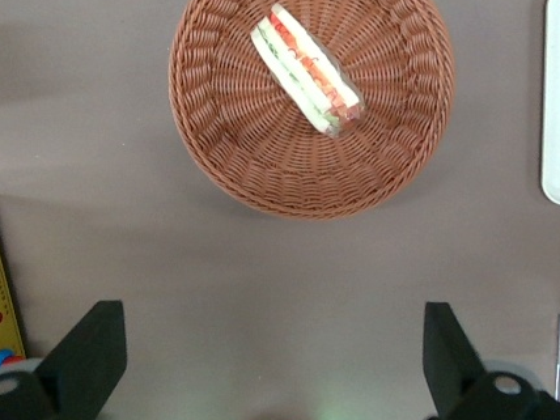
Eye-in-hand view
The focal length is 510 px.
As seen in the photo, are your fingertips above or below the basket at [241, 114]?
below
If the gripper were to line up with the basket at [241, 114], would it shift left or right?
left
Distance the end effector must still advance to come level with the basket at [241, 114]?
422 mm
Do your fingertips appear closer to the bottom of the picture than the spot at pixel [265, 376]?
no
